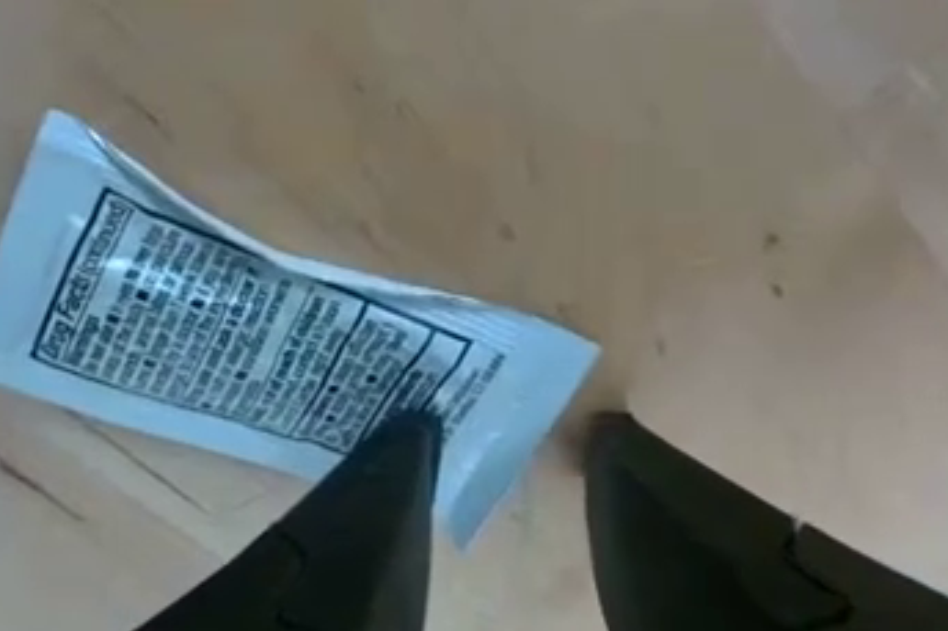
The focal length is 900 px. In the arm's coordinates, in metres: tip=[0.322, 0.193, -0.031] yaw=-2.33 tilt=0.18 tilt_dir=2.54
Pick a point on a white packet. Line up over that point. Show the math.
White packet: pixel (232, 348)
Spot straight below the gripper: (525, 455)
Error right in the picture: about -0.033 m
Error up in the picture: about 0.018 m
Picture right, in the arm's axes = (cos(yaw), sin(yaw)) = (cos(-2.33), sin(-2.33)) = (-0.688, -0.725)
Picture up, in the arm's axes = (-sin(yaw), cos(yaw)) = (0.725, -0.688)
Move = error right * picture right + error up * picture up = -0.033 * (-0.688, -0.725) + 0.018 * (0.725, -0.688) = (0.036, 0.012) m
New position = tip + move = (0.322, 0.193) + (0.036, 0.012) = (0.358, 0.205) m
Distance to move = sqrt(0.036^2 + 0.012^2) = 0.038 m
Lined up to begin with (within 0.02 m)? 0.038 >= 0.02, so no
